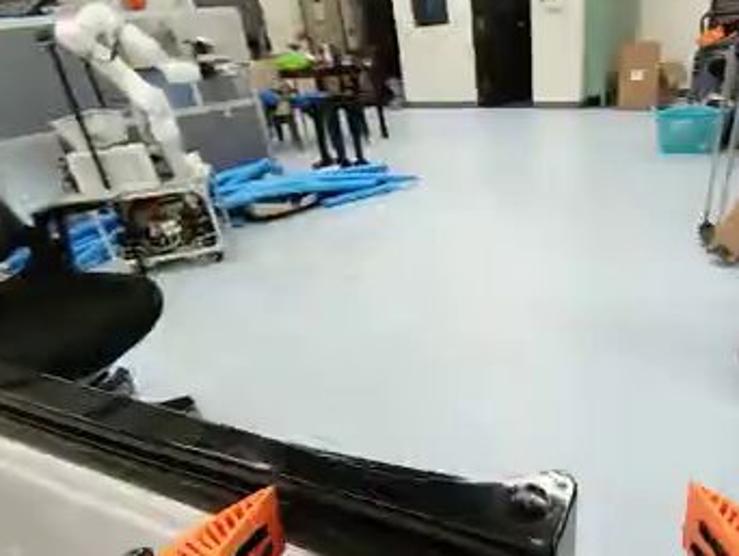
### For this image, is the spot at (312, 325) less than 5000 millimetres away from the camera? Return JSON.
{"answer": true}

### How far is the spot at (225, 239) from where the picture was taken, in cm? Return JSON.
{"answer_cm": 355.9}

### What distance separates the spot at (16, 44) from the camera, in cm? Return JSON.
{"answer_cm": 337.2}

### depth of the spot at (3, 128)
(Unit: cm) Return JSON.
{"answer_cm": 333.9}

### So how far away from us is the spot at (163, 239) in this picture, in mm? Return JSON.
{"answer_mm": 3111}

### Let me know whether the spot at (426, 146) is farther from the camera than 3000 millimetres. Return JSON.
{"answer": true}

